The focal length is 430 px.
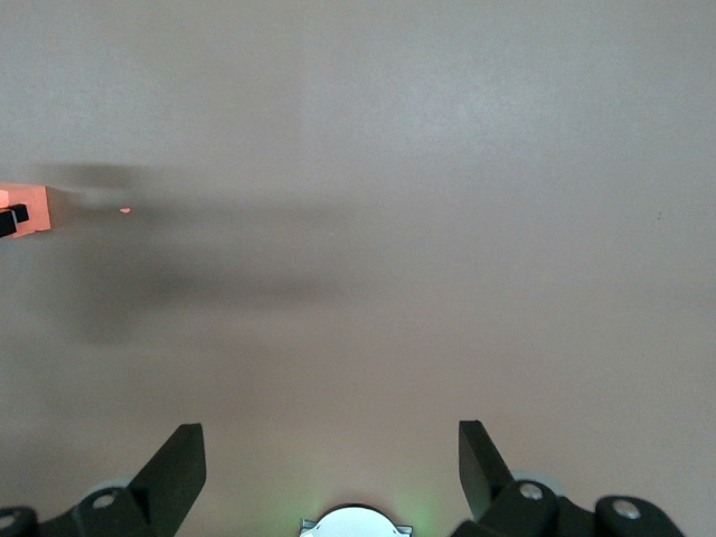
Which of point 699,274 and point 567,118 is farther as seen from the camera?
point 699,274

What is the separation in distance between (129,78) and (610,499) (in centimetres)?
63.5

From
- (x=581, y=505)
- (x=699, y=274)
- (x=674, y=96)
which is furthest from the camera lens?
(x=581, y=505)

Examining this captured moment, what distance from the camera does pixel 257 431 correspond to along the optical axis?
2.229 feet

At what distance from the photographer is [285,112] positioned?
0.545 metres

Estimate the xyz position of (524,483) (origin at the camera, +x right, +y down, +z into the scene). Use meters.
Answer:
(0.041, 0.054, 0.108)

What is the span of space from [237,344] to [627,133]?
59.4 centimetres

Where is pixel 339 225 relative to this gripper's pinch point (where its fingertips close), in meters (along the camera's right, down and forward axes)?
(-0.018, -0.120, 0.419)

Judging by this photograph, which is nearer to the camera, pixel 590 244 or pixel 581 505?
pixel 590 244

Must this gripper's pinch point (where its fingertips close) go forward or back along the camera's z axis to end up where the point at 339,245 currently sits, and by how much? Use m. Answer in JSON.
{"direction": "forward", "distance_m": 0.427}

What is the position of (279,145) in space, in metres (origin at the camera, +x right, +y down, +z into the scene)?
(-0.105, -0.160, 0.557)

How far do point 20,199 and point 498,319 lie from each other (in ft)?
2.112

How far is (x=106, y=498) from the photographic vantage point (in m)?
0.103

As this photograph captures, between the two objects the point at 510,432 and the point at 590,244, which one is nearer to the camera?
the point at 590,244

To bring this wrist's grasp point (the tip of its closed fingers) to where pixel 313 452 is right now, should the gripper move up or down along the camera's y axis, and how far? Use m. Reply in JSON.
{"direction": "down", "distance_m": 0.230}

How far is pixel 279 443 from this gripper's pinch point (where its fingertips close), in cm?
57.5

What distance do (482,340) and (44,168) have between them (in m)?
0.648

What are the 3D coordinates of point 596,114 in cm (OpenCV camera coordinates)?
(29.2, -19.3, 53.2)

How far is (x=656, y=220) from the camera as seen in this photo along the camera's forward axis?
0.565 metres

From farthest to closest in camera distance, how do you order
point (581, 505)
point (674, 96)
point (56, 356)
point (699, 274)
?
point (581, 505), point (56, 356), point (699, 274), point (674, 96)

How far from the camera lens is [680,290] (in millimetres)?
589

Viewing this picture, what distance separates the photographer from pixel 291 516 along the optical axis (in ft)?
2.378

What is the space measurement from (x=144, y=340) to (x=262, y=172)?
31.2 cm

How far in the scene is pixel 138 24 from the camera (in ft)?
1.713

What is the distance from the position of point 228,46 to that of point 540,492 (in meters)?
0.573

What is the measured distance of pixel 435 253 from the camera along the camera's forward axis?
1.932ft

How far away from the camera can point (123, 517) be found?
9.7 cm
